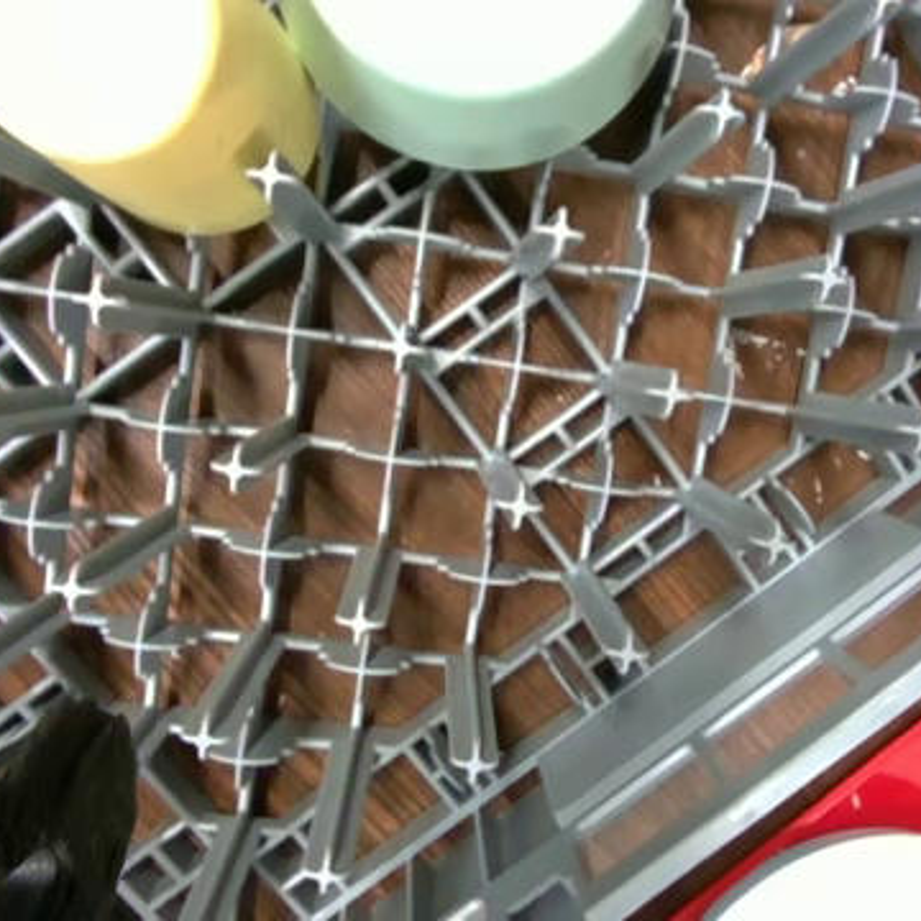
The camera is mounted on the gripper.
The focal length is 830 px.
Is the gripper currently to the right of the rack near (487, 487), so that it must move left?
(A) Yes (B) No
(A) Yes
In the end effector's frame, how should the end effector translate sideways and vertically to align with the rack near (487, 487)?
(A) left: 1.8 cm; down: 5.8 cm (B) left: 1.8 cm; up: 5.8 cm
(A) left: 1.8 cm; down: 5.8 cm
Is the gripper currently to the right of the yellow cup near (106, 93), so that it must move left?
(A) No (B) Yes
(B) Yes
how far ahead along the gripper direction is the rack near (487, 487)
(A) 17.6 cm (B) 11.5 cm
(A) 17.6 cm
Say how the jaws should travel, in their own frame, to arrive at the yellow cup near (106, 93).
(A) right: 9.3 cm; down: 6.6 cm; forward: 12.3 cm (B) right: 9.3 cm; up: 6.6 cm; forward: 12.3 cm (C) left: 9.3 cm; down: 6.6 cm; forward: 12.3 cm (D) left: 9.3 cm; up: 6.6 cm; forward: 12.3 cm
(D) left: 9.3 cm; up: 6.6 cm; forward: 12.3 cm
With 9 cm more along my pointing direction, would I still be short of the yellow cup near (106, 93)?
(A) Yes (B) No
(A) Yes
